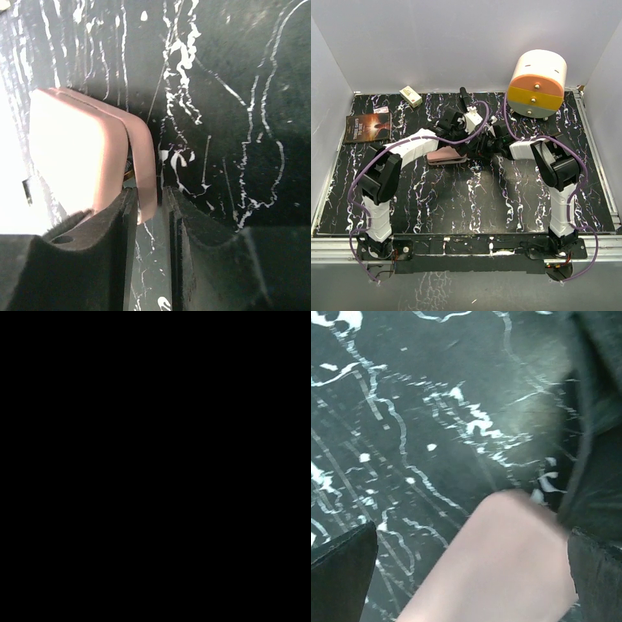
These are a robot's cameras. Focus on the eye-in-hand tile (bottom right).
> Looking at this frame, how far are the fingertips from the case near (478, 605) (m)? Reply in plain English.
The gap between the jaw tips and the case near (478, 605) is about 0.055 m.
